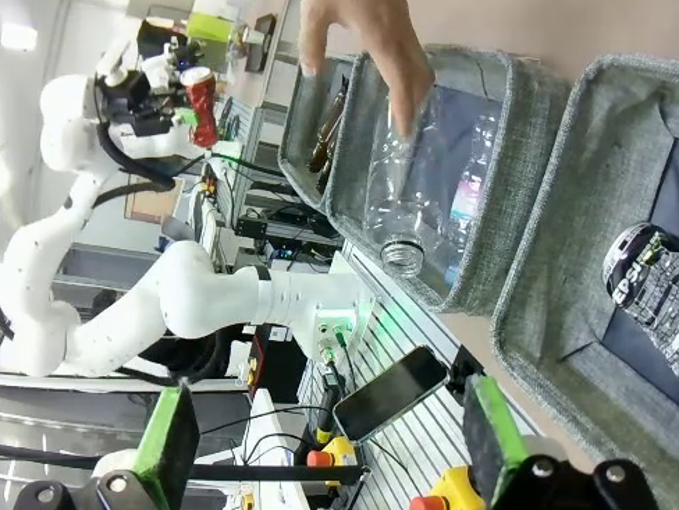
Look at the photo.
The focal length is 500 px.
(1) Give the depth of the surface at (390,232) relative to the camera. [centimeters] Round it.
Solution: 62 cm
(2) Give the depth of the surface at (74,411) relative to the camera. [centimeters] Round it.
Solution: 319 cm
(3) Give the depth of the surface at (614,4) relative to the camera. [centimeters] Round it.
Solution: 35 cm
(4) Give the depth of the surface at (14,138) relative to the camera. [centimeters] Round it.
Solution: 369 cm
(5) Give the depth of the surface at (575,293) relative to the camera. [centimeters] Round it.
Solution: 36 cm
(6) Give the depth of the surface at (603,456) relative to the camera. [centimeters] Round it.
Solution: 24 cm
